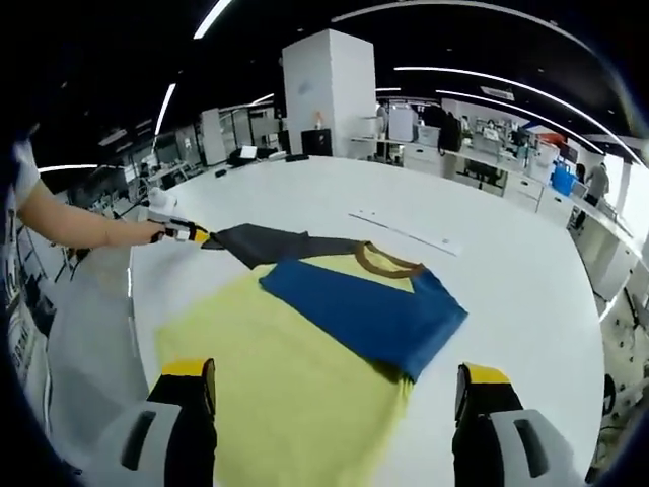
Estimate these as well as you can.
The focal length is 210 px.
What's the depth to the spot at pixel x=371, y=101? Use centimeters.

Estimated at 271.2 centimeters.

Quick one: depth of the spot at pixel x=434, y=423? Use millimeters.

About 166 millimeters.

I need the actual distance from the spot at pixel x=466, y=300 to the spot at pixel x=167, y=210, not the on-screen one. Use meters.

0.615 meters

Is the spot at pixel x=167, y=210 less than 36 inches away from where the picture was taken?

yep

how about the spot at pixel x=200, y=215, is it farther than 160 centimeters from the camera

nope

